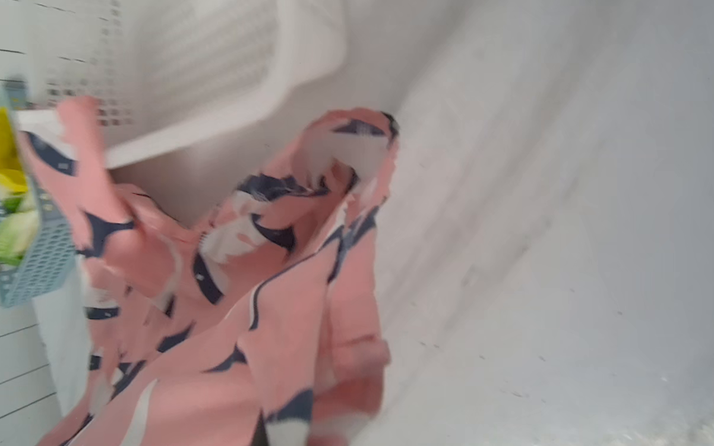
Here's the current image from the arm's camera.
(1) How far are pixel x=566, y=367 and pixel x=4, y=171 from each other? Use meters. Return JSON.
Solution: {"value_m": 0.642}
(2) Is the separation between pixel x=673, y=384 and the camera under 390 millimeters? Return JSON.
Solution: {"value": true}
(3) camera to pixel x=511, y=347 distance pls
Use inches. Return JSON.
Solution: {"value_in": 9.9}
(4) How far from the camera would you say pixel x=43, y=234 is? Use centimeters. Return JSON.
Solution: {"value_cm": 45.3}
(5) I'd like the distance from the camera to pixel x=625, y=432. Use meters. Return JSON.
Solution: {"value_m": 0.228}
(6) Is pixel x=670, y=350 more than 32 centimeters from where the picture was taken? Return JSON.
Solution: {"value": false}
